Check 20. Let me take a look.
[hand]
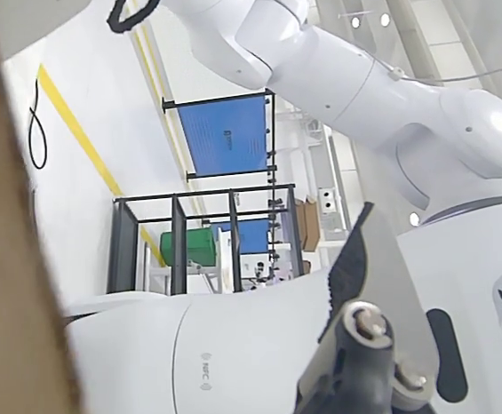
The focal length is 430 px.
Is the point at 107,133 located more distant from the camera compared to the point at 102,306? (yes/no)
yes
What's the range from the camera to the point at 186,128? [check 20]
Depth: 4.01 meters.
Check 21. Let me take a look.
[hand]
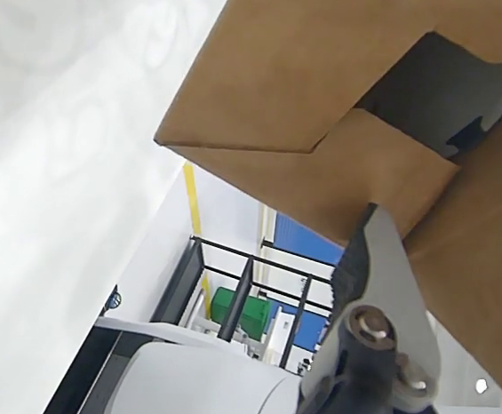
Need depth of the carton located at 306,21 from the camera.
It's roughly 0.09 meters from the lens.
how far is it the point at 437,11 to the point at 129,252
My estimate is 0.40 meters.
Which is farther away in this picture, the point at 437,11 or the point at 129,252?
I think the point at 129,252.
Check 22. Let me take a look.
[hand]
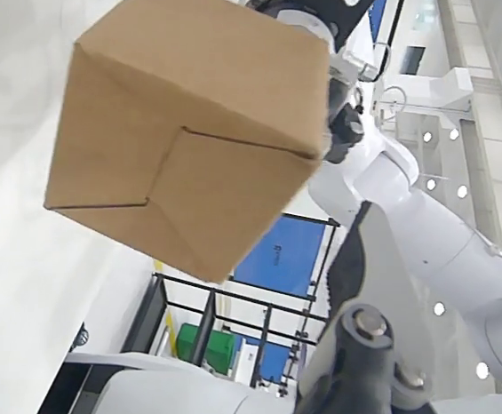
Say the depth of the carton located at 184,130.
About 0.13 meters from the camera.
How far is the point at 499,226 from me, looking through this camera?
It's roughly 5.13 meters from the lens.
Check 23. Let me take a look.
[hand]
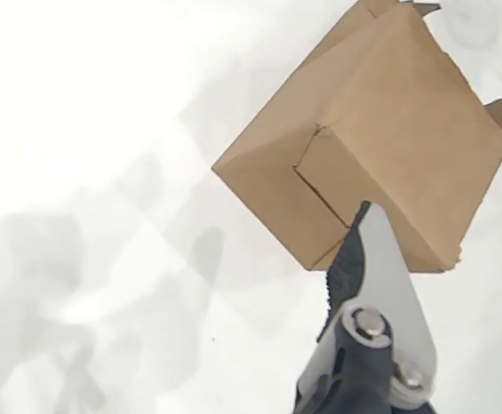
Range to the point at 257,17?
Maybe 0.25 meters.
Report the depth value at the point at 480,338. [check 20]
Roughly 0.37 meters from the viewpoint.
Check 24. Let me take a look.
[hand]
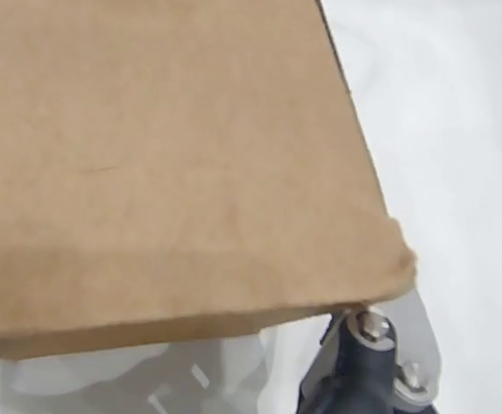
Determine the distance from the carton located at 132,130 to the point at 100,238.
Approximately 0.02 meters.
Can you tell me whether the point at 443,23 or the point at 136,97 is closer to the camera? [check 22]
The point at 136,97, it seems.
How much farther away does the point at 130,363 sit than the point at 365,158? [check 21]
Looks like 0.46 meters.
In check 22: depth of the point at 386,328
Estimated at 0.10 meters.
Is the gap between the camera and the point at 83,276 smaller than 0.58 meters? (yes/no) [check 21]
yes
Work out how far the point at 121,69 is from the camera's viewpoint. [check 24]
Roughly 0.08 meters.
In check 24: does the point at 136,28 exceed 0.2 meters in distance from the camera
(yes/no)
no
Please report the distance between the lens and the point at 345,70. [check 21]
0.10 meters from the camera.
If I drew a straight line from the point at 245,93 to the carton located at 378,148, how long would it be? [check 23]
Best guess: 0.10 meters.
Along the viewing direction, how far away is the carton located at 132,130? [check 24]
Looks like 0.08 meters.
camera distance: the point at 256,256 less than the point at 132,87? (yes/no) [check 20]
no
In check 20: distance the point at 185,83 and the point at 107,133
1.51 meters or so.
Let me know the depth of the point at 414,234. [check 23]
The camera is 0.18 meters from the point at 414,234.
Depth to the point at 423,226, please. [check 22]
Depth: 0.57 meters.
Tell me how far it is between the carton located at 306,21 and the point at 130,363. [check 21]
It comes to 0.58 meters.
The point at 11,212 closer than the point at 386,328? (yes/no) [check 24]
yes
